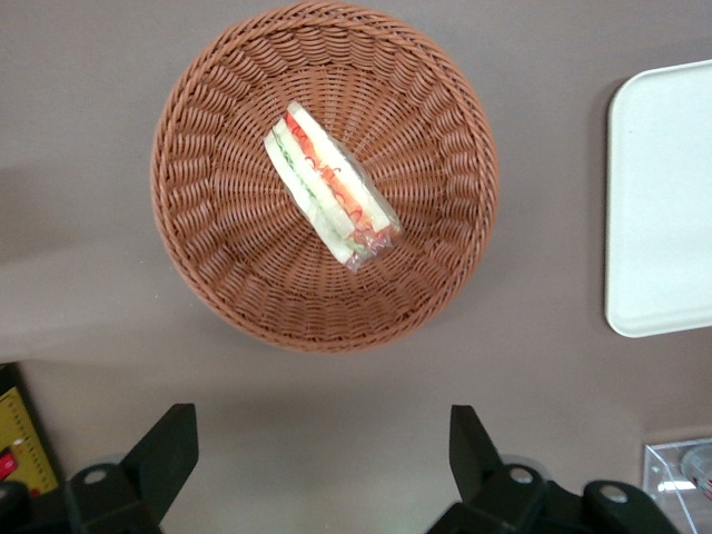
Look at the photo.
The distance from the camera to the spot at pixel (177, 436) is 13.2 centimeters.
The distance from the camera to the spot at pixel (526, 434) is 50.8 centimeters.
The distance from the camera to the spot at pixel (118, 90) is 38.5 centimeters.
